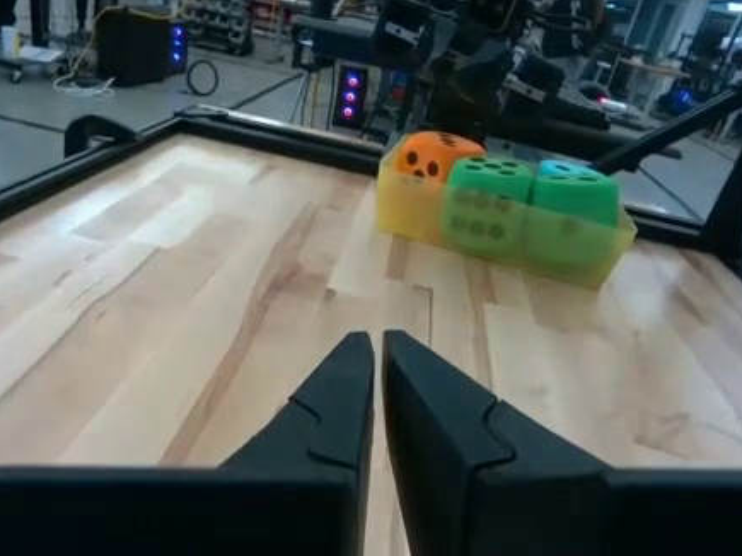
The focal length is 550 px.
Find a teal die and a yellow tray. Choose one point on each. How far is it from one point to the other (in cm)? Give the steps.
Teal die: at (488, 183), depth ~ 53.6 cm
Yellow tray: at (556, 246), depth ~ 52.9 cm
Gap in the image plane ~ 8.9 cm
Depth gap = 53.6 - 52.9 = 0.7 cm
Distance = sqrt(gap in the image plane**2 + depth gap**2) = sqrt(8.9**2 + 0.7**2) = 8.9 cm
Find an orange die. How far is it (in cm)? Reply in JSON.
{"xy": [428, 152], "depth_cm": 62.2}
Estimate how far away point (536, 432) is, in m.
0.066
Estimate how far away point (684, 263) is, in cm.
65.7
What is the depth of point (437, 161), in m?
0.619
